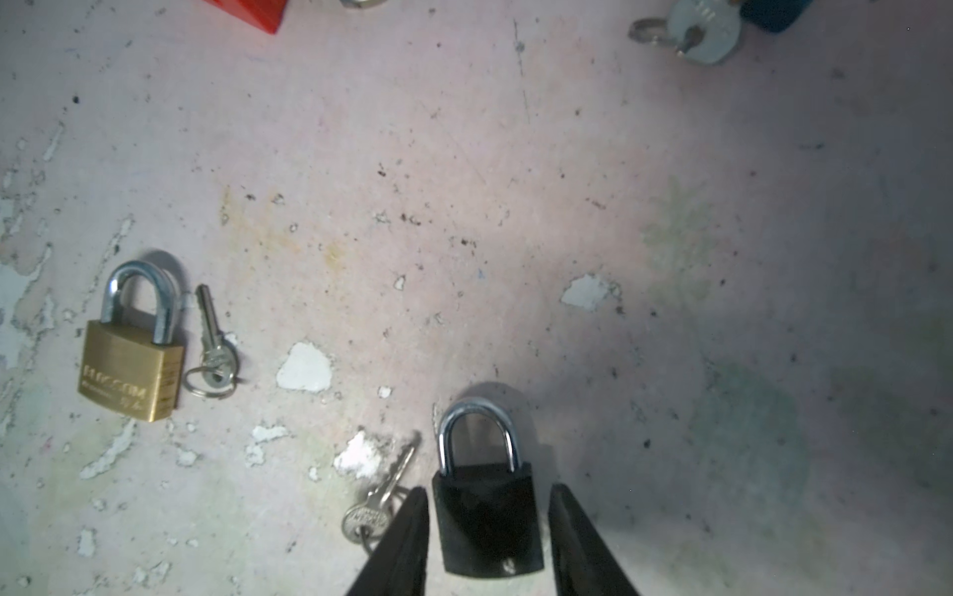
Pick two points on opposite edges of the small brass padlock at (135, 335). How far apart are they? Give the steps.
Physical size ≈ 5.2 cm
Opposite edges: (123, 414), (147, 263)
Size in the image = √((147 − 123)² + (414 − 263)²) = 153 px
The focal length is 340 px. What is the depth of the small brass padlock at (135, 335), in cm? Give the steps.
Depth = focal length × physical size ÷ size in the image = 340 × 5.2 ÷ 153 = 11.6 cm
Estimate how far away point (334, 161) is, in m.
0.115
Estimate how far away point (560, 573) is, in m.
0.083
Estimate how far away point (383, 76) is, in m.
0.111
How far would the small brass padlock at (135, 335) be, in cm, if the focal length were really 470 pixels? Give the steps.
Depth = focal length × physical size ÷ size in the image = 470 × 5.2 ÷ 153 = 16.0 cm
